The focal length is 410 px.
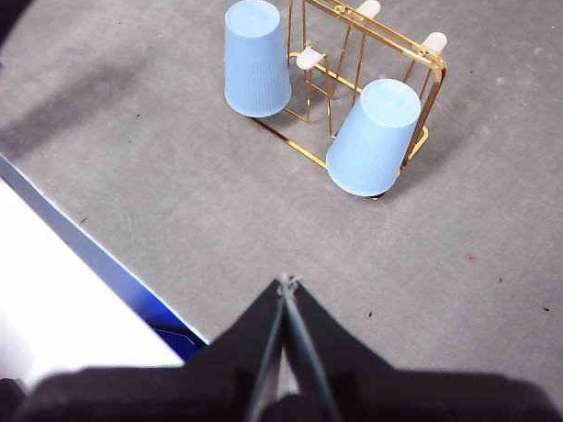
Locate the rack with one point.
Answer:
(392, 37)

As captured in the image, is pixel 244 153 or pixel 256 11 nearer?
pixel 256 11

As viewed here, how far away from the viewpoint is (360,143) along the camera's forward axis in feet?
1.282

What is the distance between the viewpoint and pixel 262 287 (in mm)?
455

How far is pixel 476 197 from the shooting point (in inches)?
19.32

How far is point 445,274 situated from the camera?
1.489 ft

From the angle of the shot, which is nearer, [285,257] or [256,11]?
[256,11]

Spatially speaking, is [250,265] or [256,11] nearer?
[256,11]

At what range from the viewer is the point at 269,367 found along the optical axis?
95mm

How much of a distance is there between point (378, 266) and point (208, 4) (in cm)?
47.2

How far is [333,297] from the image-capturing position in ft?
1.469

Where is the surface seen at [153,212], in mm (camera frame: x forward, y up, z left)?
(494, -2, 151)

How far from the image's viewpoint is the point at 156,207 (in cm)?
49.6

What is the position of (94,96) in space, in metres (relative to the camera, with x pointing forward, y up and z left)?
(0.567, 0.155, 0.253)

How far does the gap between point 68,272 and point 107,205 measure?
0.285 feet

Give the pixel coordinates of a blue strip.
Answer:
(90, 242)

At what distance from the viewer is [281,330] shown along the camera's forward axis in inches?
4.51

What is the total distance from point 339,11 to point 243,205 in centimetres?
23.3

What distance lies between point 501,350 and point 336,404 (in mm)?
426
